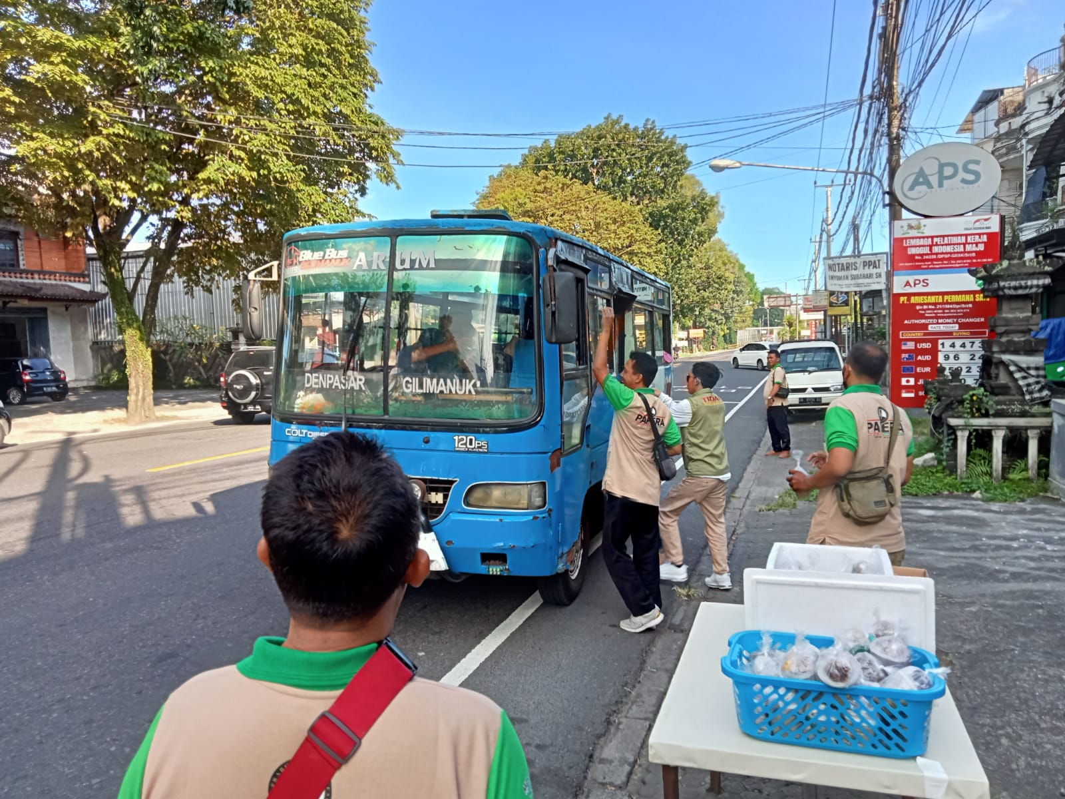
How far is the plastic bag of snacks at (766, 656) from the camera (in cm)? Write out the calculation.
Opposite edges: (768, 632), (753, 673)
Actual size ≈ 13.3 cm
Size in pixels = √((768 − 753)² + (673 − 632)²) = 44 px
Focal length ≈ 760 px
Depth = focal length × actual size / size in pixels = 760 × 13.3 / 44 = 229.7 cm
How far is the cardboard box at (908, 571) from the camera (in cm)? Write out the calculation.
Opposite edges: (893, 570), (927, 573)
Actual size ≈ 15.2 cm
Size in pixels = √((927 − 893)² + (573 − 570)²) = 34 px
Depth = focal length × actual size / size in pixels = 760 × 15.2 / 34 = 339.8 cm
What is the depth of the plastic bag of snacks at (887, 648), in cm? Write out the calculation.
Opposite edges: (869, 650), (910, 651)
Actual size ≈ 12.3 cm
Size in pixels = √((910 − 869)² + (651 − 650)²) = 41 px
Depth = focal length × actual size / size in pixels = 760 × 12.3 / 41 = 228.0 cm
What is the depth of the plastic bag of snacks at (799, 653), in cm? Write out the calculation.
Opposite edges: (800, 632), (800, 679)
Actual size ≈ 14.0 cm
Size in pixels = 679 − 632 = 47 px
Depth = focal length × actual size / size in pixels = 760 × 14.0 / 47 = 226.4 cm
